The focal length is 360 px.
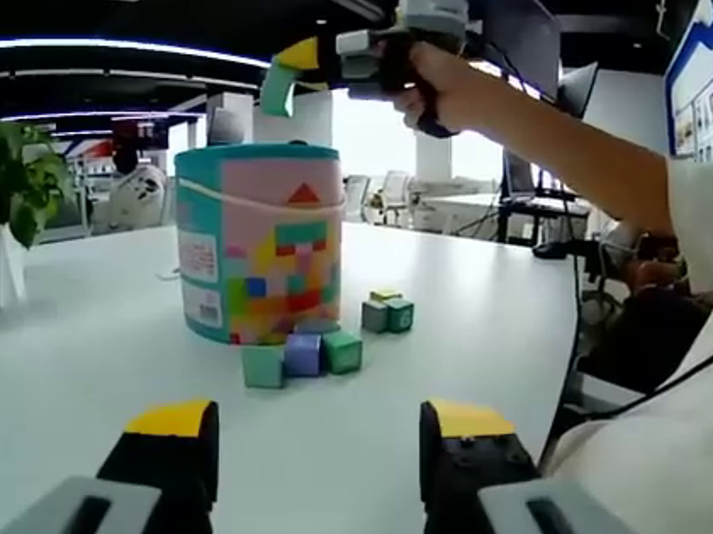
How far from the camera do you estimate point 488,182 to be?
4.571m

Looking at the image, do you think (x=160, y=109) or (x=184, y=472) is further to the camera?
(x=160, y=109)

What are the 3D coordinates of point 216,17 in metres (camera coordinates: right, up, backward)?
(-1.500, 2.828, -3.117)

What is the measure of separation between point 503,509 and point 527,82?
1271mm

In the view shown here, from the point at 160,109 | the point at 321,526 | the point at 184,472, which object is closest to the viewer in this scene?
the point at 184,472

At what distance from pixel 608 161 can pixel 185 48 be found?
4331 millimetres

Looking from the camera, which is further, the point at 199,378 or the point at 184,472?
the point at 199,378

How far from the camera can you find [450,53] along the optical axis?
11.49 inches

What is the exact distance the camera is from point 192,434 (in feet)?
0.283

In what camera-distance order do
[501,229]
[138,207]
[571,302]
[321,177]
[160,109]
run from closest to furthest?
1. [321,177]
2. [571,302]
3. [501,229]
4. [138,207]
5. [160,109]

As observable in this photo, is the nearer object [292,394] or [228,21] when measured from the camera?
[292,394]

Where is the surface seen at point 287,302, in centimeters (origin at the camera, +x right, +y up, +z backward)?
(-6.8, -3.6, -35.5)

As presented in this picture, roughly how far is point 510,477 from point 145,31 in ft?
15.395

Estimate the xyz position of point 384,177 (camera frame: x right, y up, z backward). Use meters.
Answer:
(0.388, 1.191, -4.694)

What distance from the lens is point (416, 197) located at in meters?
4.632

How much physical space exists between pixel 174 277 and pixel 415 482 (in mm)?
526

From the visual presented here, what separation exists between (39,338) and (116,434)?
22.3cm

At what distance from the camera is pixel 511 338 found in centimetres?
38.5

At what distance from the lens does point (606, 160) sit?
0.258m

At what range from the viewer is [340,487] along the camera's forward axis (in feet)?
0.608

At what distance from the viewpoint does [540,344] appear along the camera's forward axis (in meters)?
0.363

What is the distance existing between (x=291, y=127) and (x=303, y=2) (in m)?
2.612

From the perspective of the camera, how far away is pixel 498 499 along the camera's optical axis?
61 millimetres
